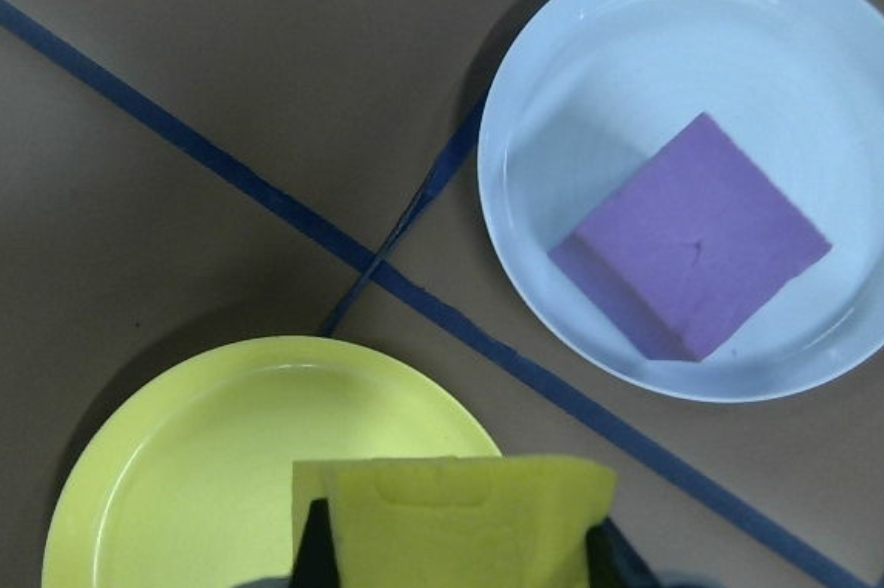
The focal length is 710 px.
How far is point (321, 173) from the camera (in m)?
0.302
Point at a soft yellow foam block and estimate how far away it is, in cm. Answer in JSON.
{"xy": [453, 547], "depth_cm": 14.2}
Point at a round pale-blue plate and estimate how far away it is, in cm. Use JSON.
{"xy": [584, 79], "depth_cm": 29.8}
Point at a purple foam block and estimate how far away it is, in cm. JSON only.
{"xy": [692, 239], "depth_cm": 22.8}
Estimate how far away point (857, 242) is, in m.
0.288
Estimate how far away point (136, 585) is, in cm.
27.9
